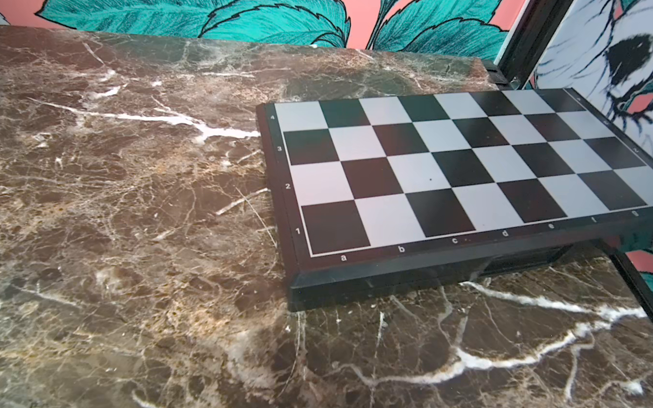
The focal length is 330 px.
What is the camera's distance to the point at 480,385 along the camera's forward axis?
16.2 centimetres

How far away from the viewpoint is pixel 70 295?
16.6 centimetres

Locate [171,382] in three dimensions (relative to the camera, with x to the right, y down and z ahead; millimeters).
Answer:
(-74, 79, 144)

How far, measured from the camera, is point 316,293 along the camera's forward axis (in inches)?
6.46

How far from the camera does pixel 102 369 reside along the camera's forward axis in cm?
14.4

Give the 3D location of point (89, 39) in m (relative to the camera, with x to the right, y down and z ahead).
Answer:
(-0.232, -0.148, 0.331)

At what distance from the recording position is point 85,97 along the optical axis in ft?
0.897

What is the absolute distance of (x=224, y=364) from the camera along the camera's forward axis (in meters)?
0.153

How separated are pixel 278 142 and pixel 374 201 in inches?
2.90

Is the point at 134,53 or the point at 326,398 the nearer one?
the point at 326,398

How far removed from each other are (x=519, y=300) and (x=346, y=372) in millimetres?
118

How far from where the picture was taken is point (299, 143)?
8.75 inches

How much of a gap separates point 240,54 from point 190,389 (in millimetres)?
300

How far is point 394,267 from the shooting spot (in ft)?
0.555

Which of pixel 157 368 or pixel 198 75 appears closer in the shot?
pixel 157 368
